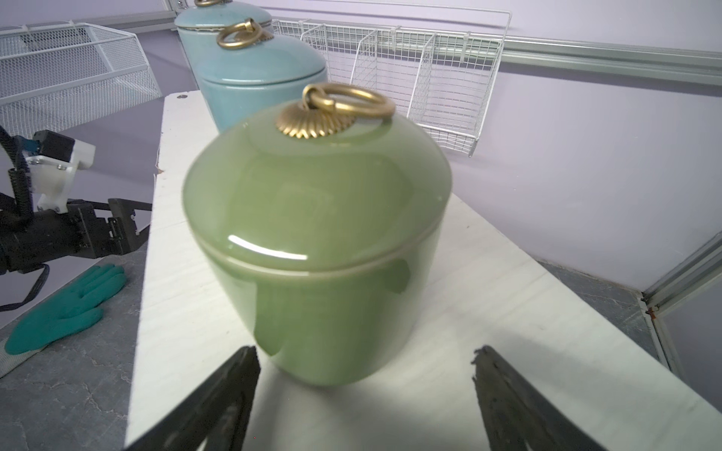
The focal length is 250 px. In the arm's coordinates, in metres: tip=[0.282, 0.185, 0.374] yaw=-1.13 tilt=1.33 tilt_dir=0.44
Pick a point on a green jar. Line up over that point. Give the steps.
Green jar: pixel (314, 217)
Going straight down, the gripper lands at: (364, 371)
Error right in the picture ~ -0.012 m
Error up in the picture ~ 0.006 m
Picture right, in the arm's axes = (cos(yaw), sin(yaw)) = (cos(-1.13), sin(-1.13)) = (0.427, -0.904)
Picture up, in the arm's axes = (-sin(yaw), cos(yaw)) = (0.904, 0.427)
Move = error right * picture right + error up * picture up = -0.012 * (0.427, -0.904) + 0.006 * (0.904, 0.427) = (0.000, 0.013) m
Target = tip + move = (0.282, 0.185) + (0.000, 0.013) = (0.282, 0.198) m
Distance to move = sqrt(0.000**2 + 0.013**2) = 0.013 m
Already lined up (within 0.02 m)? 0.013 < 0.02, so yes
